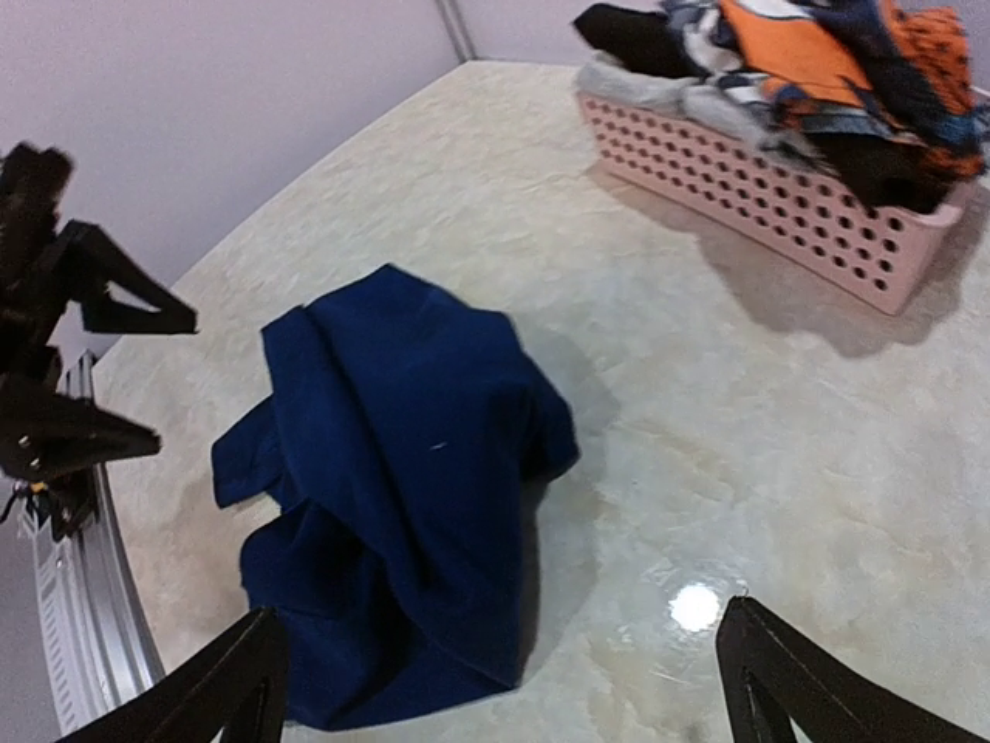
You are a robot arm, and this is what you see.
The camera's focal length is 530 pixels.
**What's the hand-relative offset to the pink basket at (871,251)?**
Move the gripper 0.207m right, 0.047m up and 0.179m forward.

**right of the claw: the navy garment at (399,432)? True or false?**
false

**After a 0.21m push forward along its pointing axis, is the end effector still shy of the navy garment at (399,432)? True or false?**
false

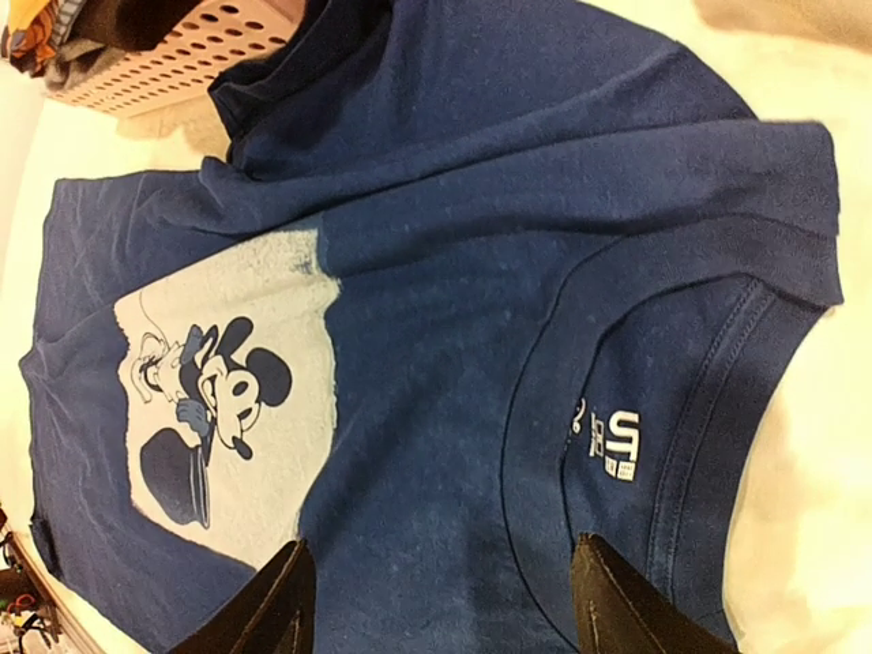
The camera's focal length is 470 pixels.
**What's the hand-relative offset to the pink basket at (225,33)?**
Move the gripper 0.098m left, 0.138m up and 0.147m forward.

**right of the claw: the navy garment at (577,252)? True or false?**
true

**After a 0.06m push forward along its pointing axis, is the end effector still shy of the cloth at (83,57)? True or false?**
true

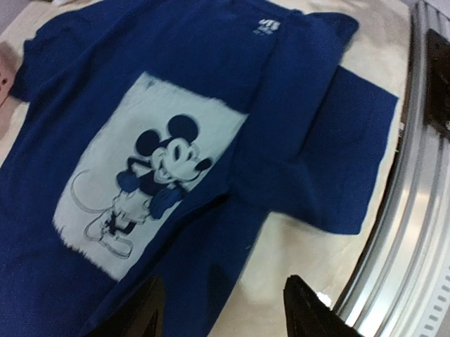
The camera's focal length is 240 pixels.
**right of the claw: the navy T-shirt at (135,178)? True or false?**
false

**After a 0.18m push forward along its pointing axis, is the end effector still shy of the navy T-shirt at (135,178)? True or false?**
false

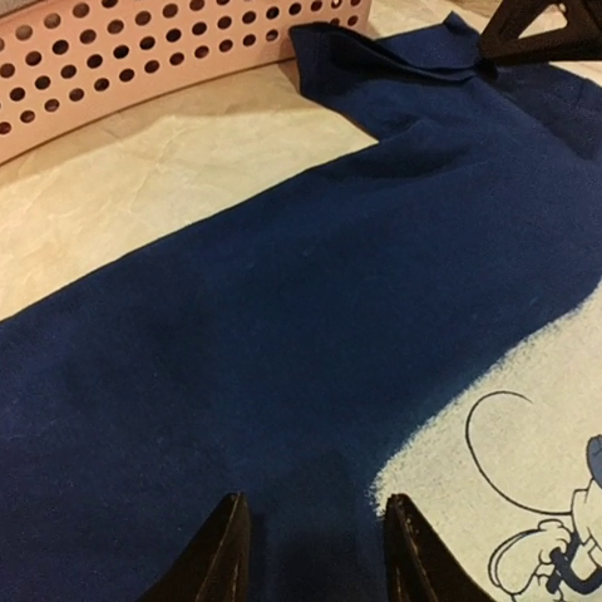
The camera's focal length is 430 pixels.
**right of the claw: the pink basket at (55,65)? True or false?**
false

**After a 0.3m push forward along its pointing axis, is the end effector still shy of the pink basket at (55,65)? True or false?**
false

